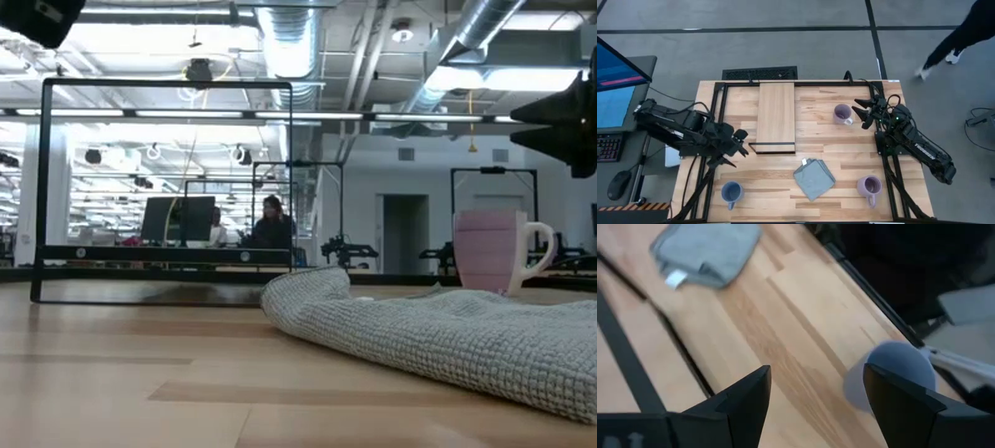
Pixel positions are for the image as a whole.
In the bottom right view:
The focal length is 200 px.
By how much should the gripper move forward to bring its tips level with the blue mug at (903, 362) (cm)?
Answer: 14.5 cm or so.
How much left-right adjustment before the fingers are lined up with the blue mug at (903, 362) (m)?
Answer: Looks like 0.130 m right.
